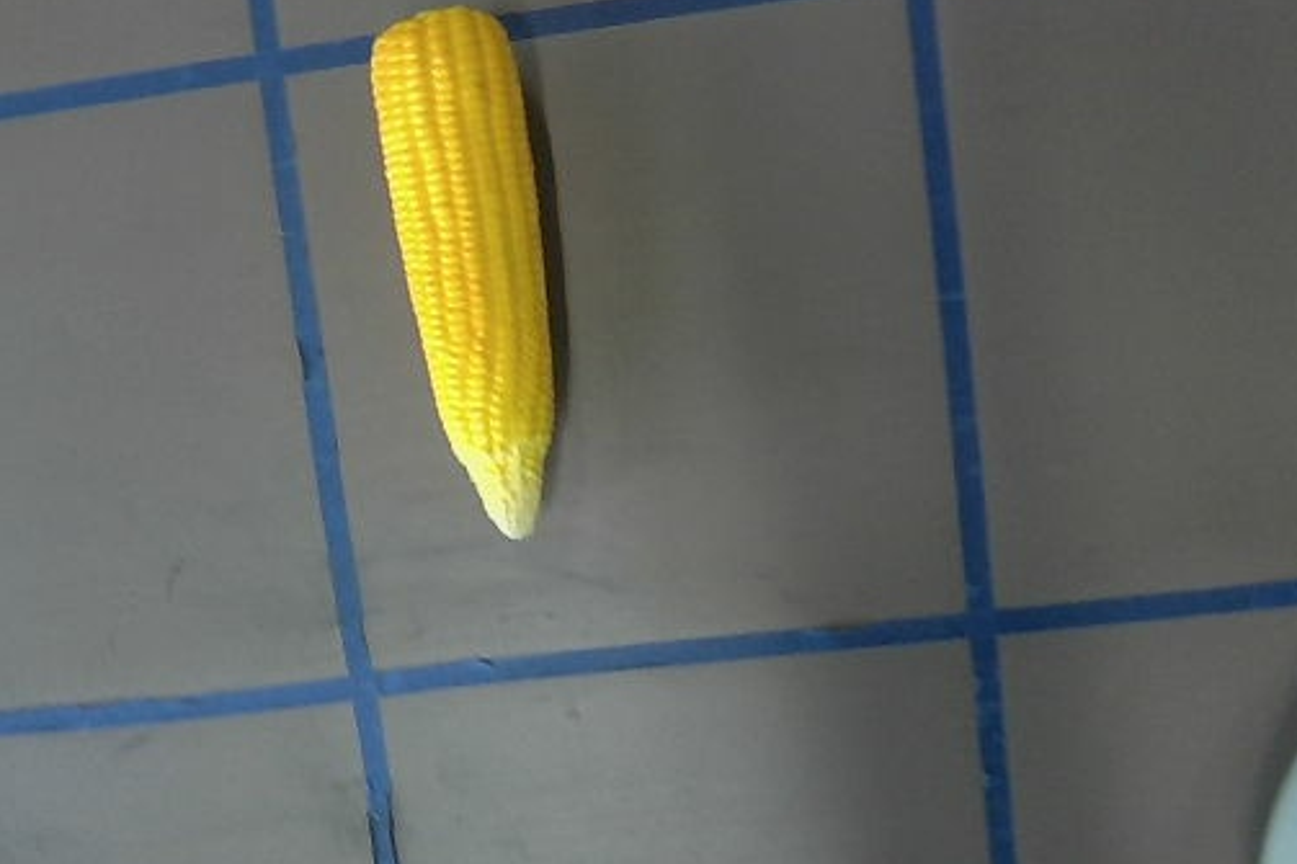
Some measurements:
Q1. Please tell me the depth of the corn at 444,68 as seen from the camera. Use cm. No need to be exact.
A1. 40 cm

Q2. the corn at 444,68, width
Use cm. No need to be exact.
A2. 5 cm

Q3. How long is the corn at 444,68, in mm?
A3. 184 mm

